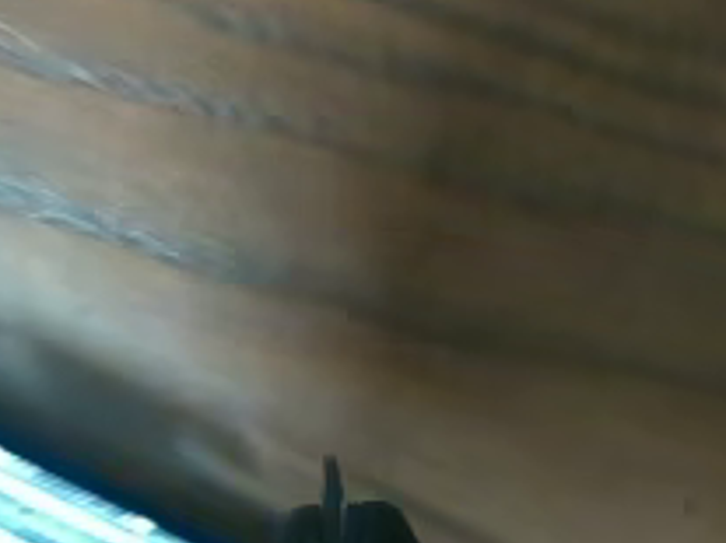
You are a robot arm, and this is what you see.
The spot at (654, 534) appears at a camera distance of 14 centimetres.
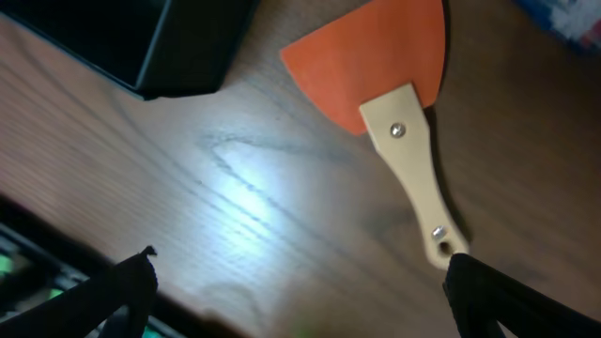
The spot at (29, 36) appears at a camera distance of 24 centimetres.
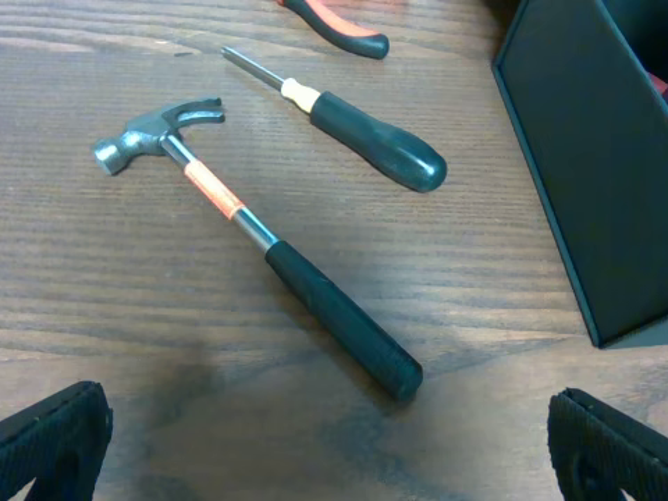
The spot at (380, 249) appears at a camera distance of 21 centimetres.
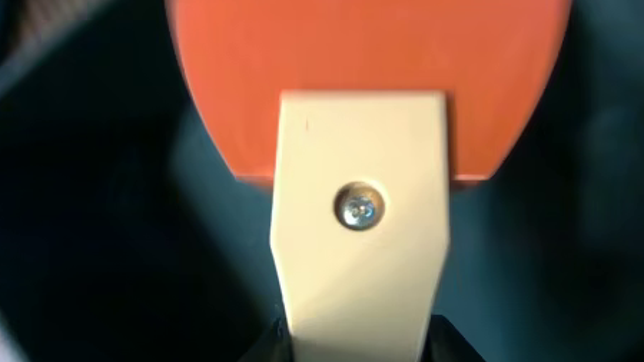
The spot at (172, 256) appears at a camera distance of 21 centimetres.
